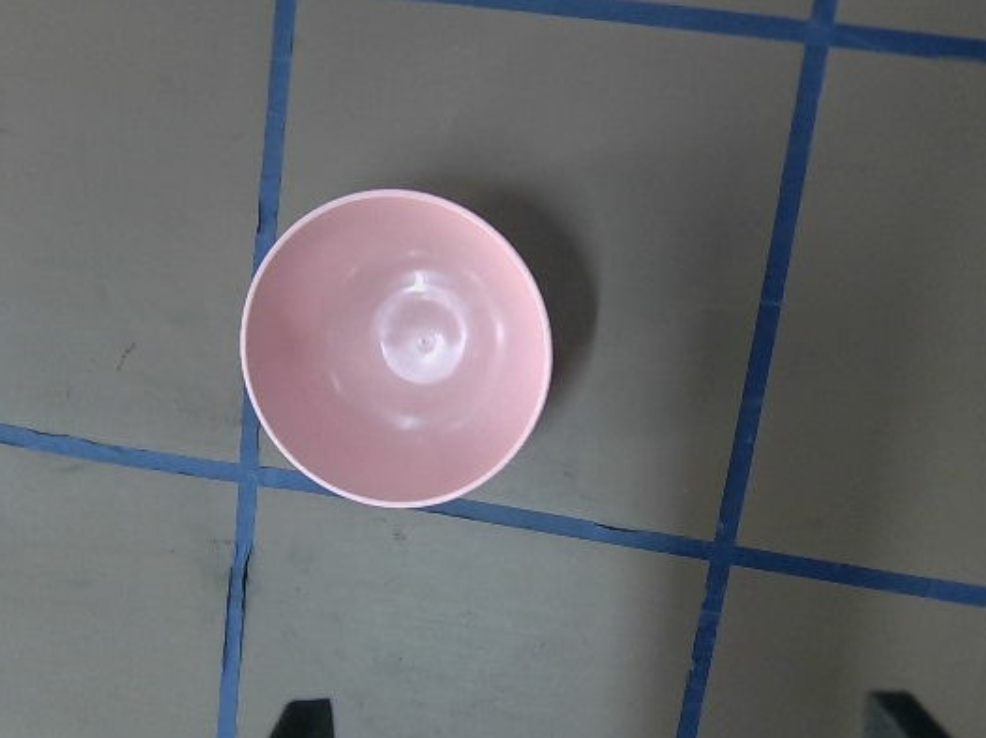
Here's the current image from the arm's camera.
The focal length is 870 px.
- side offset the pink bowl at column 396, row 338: 7.4 cm to the left.
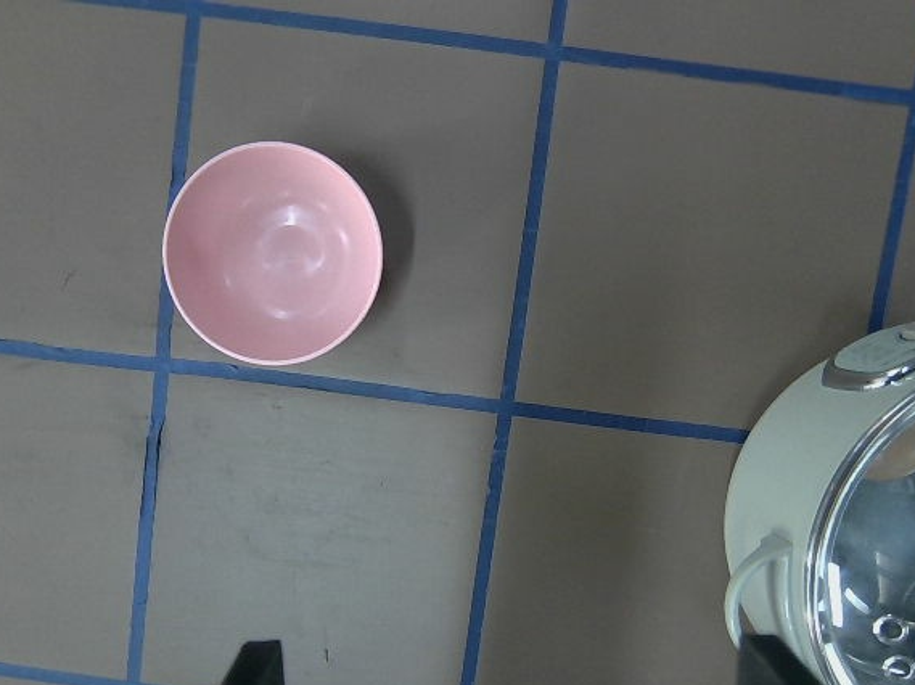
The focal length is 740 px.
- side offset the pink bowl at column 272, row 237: 13.0 cm to the left.
